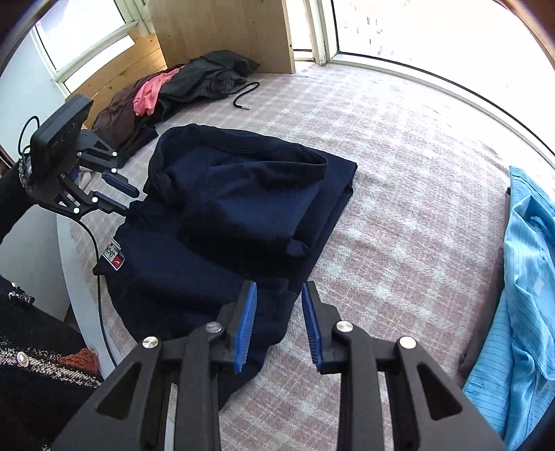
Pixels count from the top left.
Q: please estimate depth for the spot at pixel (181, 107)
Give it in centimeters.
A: 41
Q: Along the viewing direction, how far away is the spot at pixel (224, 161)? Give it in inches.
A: 9
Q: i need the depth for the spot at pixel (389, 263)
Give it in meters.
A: 0.17
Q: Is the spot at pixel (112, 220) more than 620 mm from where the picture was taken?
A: No
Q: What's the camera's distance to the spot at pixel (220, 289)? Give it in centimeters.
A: 17
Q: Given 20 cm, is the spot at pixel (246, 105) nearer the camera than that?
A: No
